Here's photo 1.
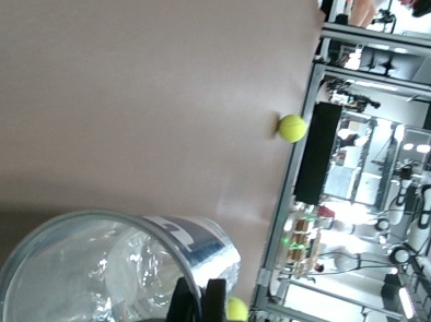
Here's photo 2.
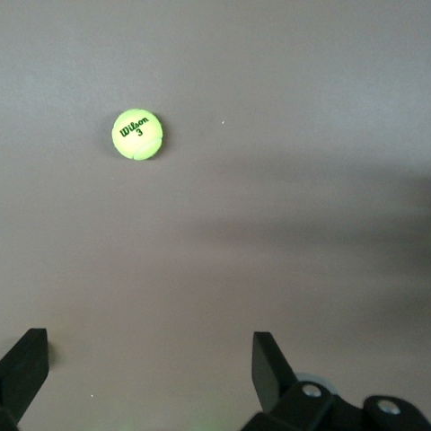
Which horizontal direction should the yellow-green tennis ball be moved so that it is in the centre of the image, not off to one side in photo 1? left
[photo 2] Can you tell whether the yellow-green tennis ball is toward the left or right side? left
